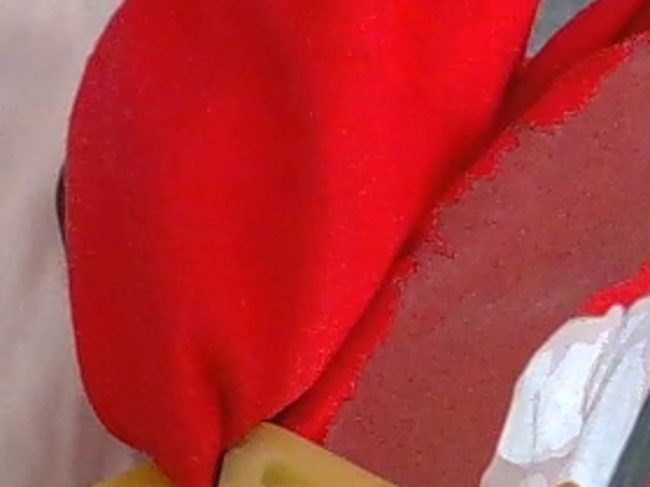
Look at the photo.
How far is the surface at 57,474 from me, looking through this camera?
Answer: Looks like 8.8 inches.
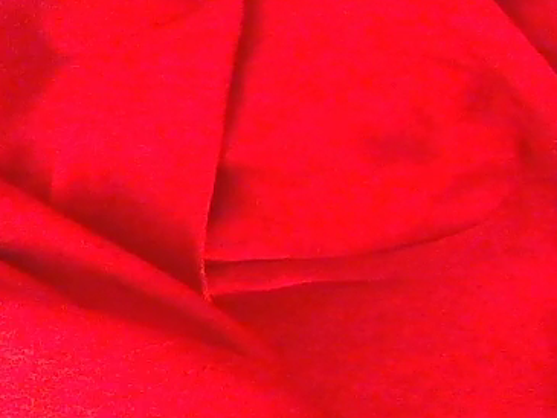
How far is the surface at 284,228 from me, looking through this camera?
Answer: Looks like 5.4 inches.
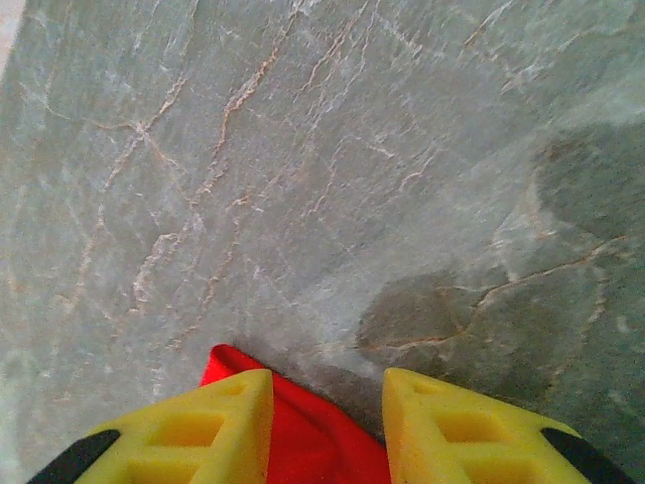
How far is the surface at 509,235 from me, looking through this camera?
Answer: Looks like 3.2 inches.
